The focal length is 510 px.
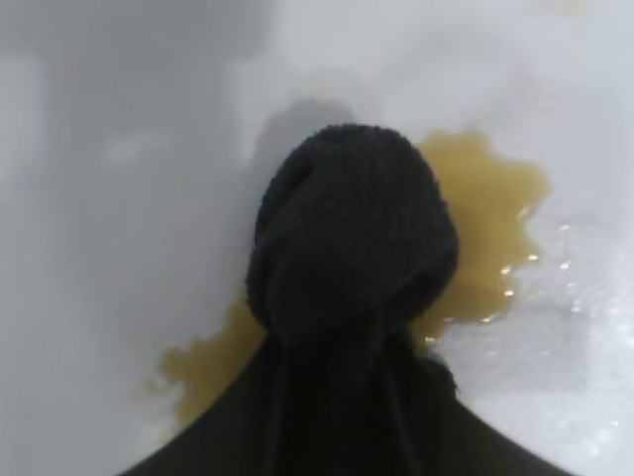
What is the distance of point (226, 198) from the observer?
14.8cm

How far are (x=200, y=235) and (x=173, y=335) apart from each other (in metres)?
0.031

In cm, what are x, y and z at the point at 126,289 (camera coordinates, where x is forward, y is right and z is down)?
(15.4, -5.9, 1.9)

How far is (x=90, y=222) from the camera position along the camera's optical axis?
0.155 metres

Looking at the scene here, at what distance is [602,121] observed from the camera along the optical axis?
0.420 feet

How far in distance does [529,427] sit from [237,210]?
9.9 centimetres

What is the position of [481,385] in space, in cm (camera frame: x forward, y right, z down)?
(13.8, 4.4, 4.3)

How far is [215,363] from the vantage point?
15.1cm

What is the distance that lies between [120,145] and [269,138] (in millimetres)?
46

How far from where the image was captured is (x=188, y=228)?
0.493ft

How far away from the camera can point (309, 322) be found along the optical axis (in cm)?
9.6

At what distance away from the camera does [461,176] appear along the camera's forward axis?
5.37 inches

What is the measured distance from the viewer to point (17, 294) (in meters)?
0.160

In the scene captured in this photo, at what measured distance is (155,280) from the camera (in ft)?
0.501

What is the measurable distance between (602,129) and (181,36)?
4.58 inches

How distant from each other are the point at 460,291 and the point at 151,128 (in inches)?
3.95

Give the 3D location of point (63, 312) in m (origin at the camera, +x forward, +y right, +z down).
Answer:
(0.158, -0.079, 0.026)

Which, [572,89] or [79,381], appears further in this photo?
[79,381]

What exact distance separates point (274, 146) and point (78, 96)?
62 mm
